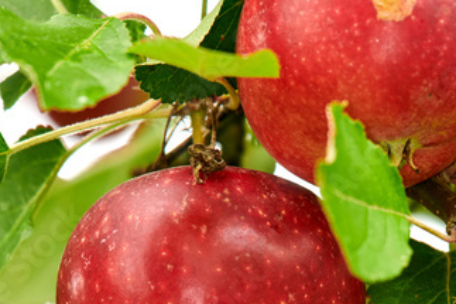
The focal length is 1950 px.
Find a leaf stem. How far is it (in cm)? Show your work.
Pixel: (91, 126)
Endpoints: (9, 150), (167, 108)
Span in pixels = √((167 − 9)² + (150 − 108)²) = 163 px
Real span ≈ 3.8 cm
Depth = focal length × real span ÷ span in pixels = 1950 × 3.8 ÷ 163 = 45.5 cm
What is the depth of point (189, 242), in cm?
43.9
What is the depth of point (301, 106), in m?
0.419
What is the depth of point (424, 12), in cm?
40.9
